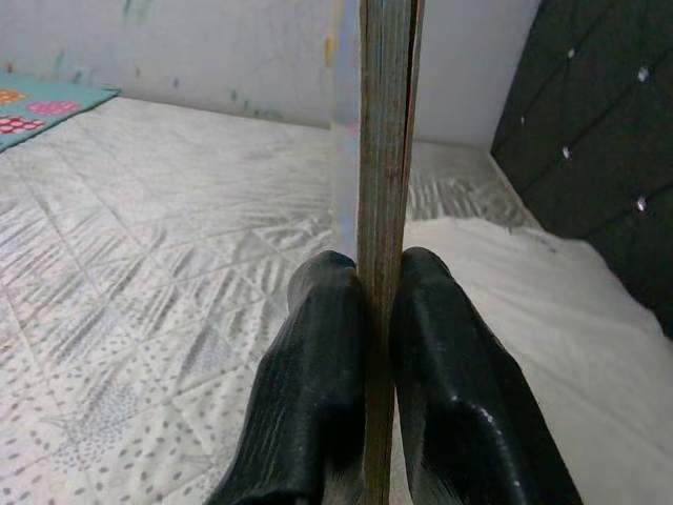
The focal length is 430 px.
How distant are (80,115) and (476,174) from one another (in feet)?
3.766

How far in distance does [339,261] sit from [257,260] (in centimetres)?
67.2

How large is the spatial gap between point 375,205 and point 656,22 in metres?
0.929

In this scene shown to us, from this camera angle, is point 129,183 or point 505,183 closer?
point 129,183

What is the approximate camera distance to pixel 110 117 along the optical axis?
1231mm

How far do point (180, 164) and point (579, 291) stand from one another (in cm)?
88.2

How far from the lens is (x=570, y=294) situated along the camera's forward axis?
1.651ft

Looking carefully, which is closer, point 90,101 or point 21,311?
point 21,311

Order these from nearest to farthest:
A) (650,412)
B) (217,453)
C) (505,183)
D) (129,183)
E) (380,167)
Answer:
(380,167)
(650,412)
(217,453)
(129,183)
(505,183)

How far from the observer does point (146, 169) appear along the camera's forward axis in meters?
0.980

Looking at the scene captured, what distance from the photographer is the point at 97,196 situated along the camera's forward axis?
854 mm

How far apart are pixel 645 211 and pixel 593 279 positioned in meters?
0.251

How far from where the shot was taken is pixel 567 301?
0.488m

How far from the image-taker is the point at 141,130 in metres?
1.172

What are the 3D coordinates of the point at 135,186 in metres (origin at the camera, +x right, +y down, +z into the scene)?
(-0.428, -0.132, 0.908)

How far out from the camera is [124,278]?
660 mm

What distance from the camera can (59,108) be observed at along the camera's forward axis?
47.75 inches

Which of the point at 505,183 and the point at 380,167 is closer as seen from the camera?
the point at 380,167

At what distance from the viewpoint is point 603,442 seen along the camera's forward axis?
0.345m

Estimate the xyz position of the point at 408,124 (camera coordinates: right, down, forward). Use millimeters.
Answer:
(14, -23, 80)

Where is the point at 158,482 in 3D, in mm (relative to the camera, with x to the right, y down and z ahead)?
(-174, 229, 417)

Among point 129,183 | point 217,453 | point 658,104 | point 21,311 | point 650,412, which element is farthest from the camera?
point 129,183

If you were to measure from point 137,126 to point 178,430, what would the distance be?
99.0 cm
